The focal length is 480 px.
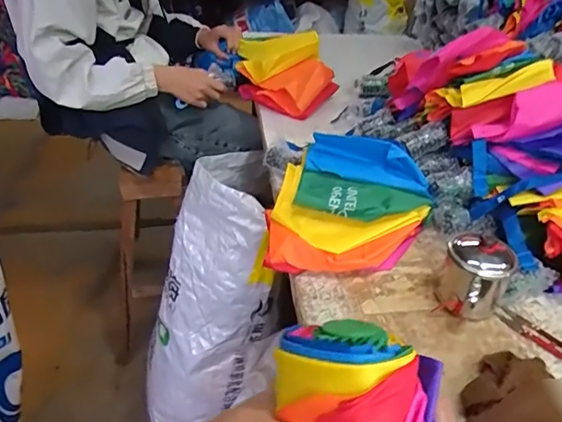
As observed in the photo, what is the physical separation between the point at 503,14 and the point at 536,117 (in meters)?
0.678

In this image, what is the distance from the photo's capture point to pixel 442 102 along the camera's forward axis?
813 millimetres

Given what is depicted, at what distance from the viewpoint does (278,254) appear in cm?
64.4

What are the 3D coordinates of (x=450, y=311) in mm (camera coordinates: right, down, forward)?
(219, 129, 615)

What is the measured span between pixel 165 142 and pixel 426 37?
0.913 m

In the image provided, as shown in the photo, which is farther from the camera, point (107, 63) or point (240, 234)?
point (107, 63)

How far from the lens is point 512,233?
69.0 centimetres

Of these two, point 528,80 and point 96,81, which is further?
point 96,81

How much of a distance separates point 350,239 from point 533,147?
0.311 metres

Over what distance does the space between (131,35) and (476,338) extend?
1.031 meters

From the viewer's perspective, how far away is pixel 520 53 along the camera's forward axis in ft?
2.627

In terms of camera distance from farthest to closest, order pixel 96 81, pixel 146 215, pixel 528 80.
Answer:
pixel 146 215 > pixel 96 81 > pixel 528 80

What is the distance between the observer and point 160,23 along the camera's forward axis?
4.271 ft

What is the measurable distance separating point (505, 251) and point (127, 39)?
99.2cm

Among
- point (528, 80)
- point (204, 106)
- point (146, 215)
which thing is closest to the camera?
point (528, 80)

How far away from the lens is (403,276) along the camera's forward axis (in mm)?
674

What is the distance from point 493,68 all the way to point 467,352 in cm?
47.2

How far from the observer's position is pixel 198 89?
1.110 meters

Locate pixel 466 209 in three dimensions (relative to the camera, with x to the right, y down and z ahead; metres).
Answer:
(0.290, -0.002, 0.749)

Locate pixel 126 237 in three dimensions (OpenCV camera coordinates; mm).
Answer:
(-406, 69, 1255)

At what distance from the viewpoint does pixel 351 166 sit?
779 millimetres

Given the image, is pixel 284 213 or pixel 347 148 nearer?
pixel 284 213

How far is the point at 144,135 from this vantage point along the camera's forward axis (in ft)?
3.587
